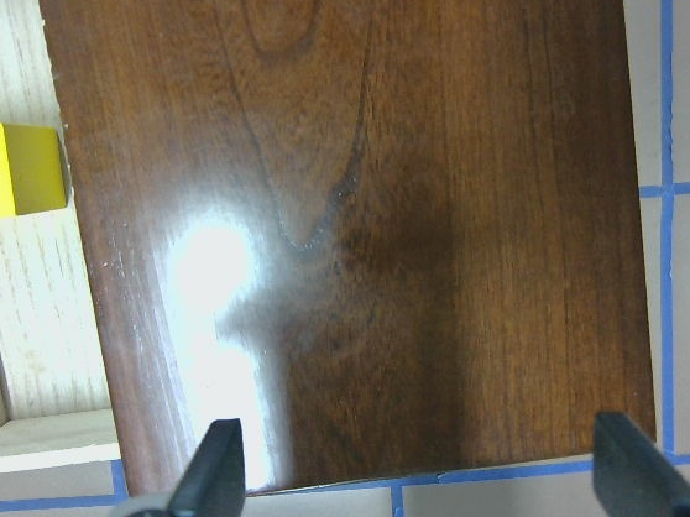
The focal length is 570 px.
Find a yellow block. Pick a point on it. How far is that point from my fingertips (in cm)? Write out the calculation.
Where the fingertips would meet: pixel (413, 428), depth ≈ 16.0 cm
Yellow block: pixel (15, 158), depth ≈ 30.5 cm
Ahead = object depth - fingertip depth = 30.5 - 16.0 = 14.5 cm
Right of the fingertips ≈ -20.1 cm
Down from the fingertips ≈ -9.1 cm
Total distance = √(ahead² + right² + down²) = √(14.5² + (-20.1)² + (-9.1)²) = 26.4 cm
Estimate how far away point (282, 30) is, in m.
0.26
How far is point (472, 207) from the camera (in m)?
0.27
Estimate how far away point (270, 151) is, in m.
0.26
